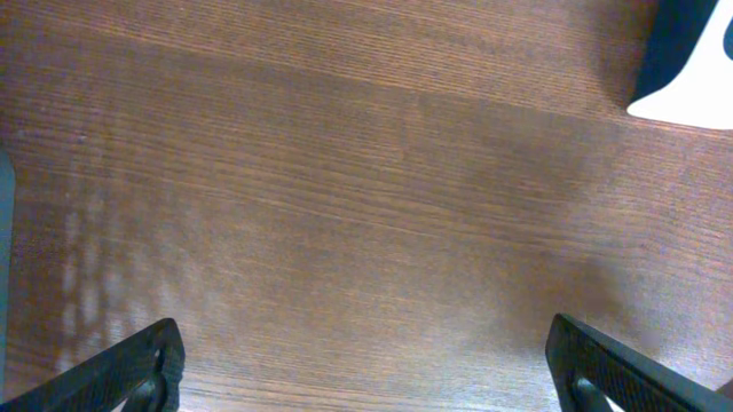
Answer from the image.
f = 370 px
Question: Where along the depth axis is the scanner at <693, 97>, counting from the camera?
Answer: I'd say 9.0 inches.

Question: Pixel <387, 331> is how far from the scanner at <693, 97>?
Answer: Roughly 10.2 inches.

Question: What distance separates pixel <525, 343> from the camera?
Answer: Maybe 11.5 inches.

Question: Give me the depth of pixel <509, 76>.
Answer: Close to 10.8 inches.

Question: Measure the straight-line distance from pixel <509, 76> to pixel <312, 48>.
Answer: That's roughly 5.8 inches.

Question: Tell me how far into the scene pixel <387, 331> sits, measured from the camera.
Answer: Maybe 11.6 inches.

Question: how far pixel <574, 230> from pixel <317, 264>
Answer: 7.9 inches

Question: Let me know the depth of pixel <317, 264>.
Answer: Estimated at 11.4 inches.

